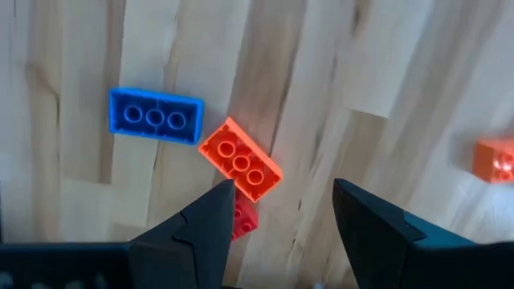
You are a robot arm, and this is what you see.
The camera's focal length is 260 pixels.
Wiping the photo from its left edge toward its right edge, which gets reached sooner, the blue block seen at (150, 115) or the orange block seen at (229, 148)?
The blue block
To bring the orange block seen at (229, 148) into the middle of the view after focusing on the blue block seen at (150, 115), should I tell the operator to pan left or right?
Right
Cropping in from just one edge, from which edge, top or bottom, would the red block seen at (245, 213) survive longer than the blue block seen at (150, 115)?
Top
